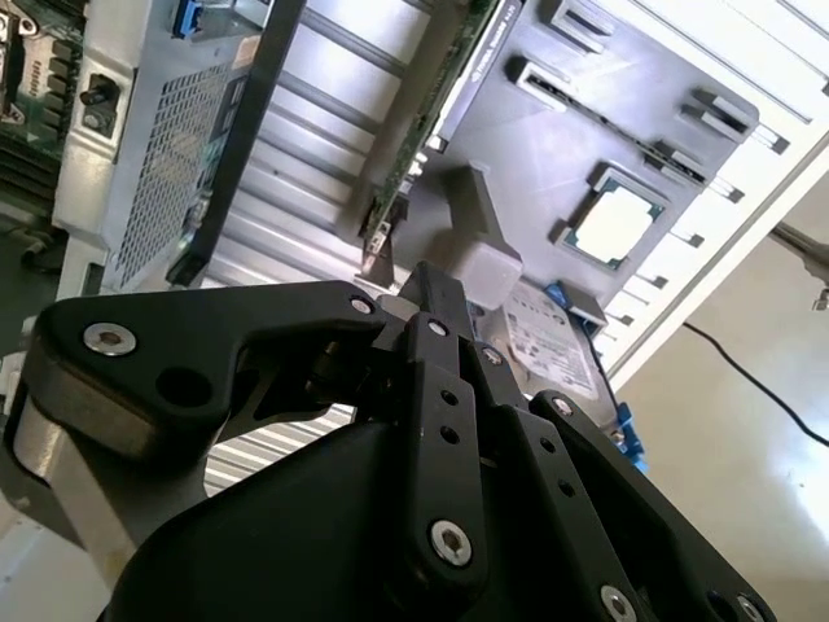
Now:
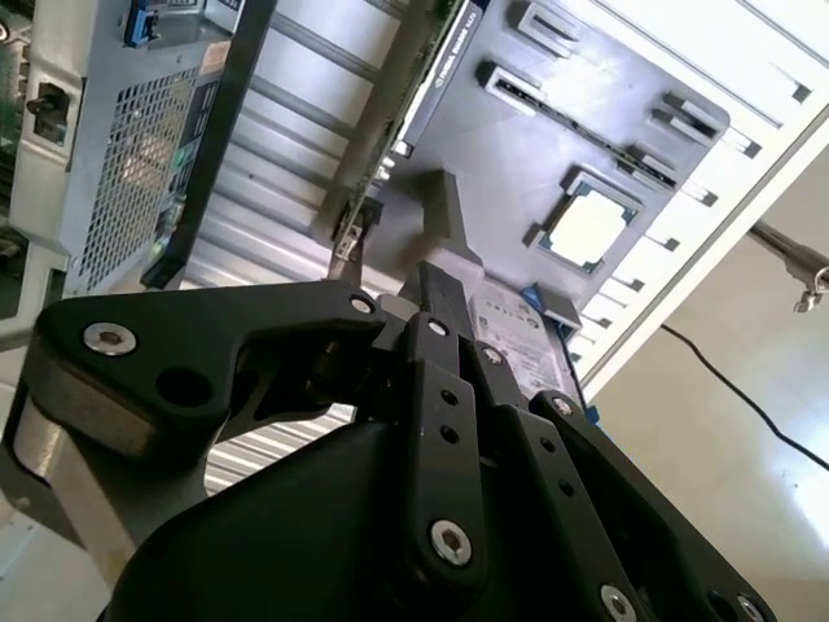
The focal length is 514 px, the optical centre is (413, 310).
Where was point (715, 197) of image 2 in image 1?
[741, 194]
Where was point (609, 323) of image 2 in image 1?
[631, 320]
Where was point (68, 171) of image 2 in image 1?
[114, 163]
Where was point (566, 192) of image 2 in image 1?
[593, 188]
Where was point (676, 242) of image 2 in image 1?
[701, 239]
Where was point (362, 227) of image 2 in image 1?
[390, 223]
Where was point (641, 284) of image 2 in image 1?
[664, 281]
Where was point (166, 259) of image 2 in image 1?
[190, 256]
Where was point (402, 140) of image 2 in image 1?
[436, 135]
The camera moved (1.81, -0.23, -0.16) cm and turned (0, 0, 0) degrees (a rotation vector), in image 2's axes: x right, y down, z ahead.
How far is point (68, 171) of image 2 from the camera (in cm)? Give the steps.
Same point in image 1: (114, 163)
Lens distortion: small
With the camera's turn undone = (114, 163) rotated by (0, 0, 0) degrees = (114, 163)
Shift in x = 114 - 68 = 46 px
Pixels from centre = 114 - 413 = -299 px
Depth = (focal length · move right - pixels from centre · move ahead) / shift = (514 · 1.81 - (-299) · (-0.16)) / 46 = (930.34 - 47.84) / 46 = 882.5 / 46 = 19.2 cm
